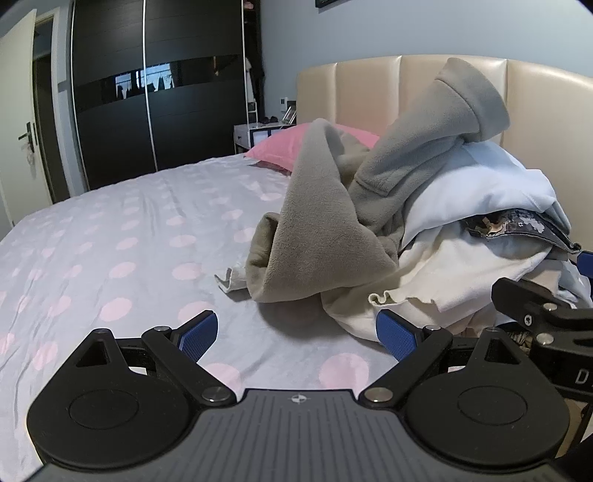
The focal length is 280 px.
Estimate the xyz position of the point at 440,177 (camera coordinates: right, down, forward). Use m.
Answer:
(0.199, -0.102, 0.348)

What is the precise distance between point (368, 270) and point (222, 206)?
636 millimetres

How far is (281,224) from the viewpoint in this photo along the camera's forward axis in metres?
0.323

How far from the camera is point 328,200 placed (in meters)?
0.319

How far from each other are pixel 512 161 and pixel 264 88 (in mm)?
2363

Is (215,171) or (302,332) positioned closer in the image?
(302,332)

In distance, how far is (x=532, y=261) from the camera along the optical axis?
0.808 ft

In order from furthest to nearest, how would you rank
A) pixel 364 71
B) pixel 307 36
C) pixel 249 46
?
pixel 249 46 → pixel 307 36 → pixel 364 71

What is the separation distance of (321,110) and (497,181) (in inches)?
52.05

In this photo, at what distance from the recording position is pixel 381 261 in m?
0.344

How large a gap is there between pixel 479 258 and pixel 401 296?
0.116 metres

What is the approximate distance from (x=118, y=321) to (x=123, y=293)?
0.086 metres

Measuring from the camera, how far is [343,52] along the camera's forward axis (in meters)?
1.246

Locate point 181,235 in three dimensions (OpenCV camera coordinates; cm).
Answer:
(-32.0, -3.7, 69.8)

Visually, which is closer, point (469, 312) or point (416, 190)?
point (469, 312)

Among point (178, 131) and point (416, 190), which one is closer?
point (416, 190)

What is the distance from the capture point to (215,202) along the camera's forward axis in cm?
89.5

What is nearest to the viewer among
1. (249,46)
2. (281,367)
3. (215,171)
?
(281,367)

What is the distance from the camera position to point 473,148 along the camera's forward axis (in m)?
0.347

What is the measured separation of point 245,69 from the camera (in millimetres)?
2035

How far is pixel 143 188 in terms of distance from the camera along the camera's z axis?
1105 millimetres

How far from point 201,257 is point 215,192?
1.500ft

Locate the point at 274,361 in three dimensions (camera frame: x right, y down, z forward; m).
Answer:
(-0.036, 0.155, 0.359)
